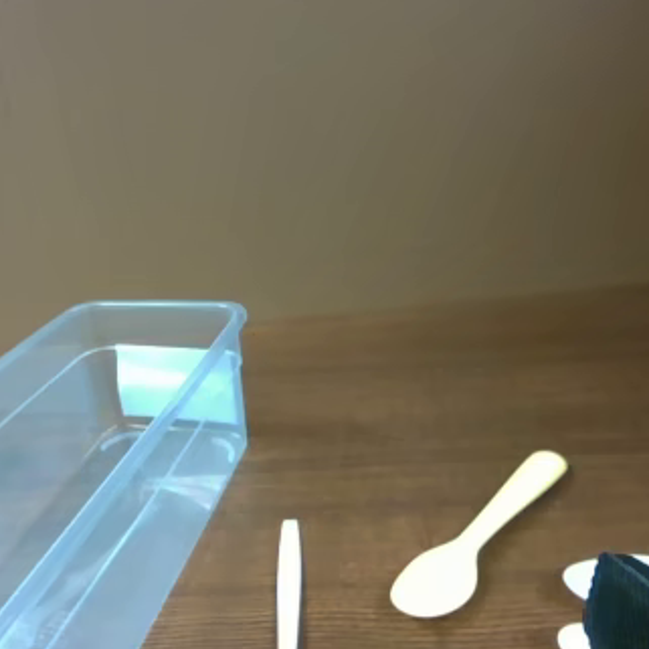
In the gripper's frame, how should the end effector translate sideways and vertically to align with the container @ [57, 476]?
0.139 meters left, 0.185 meters down.
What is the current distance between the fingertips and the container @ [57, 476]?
Approx. 0.361 meters.
